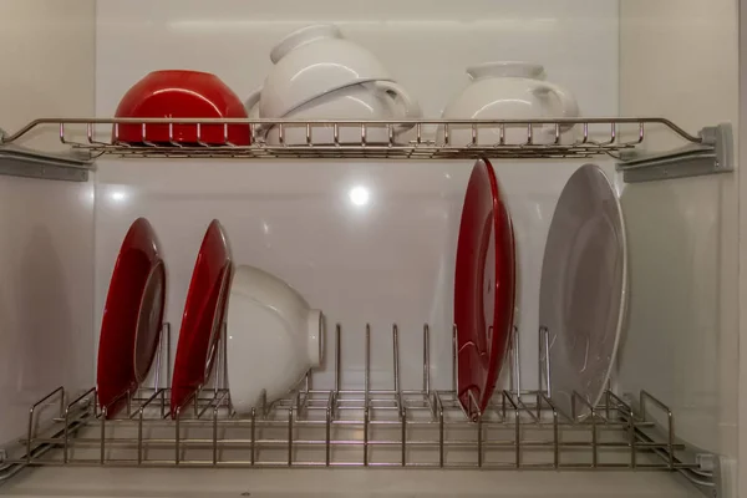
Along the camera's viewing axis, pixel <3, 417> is 111 cm out.
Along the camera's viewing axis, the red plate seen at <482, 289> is 121 cm out.
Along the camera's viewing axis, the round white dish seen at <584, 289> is 119 cm out.
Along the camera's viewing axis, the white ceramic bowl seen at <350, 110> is 109 cm out.
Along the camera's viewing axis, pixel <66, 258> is 124 cm out.
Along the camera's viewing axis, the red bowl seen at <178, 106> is 110 cm out.
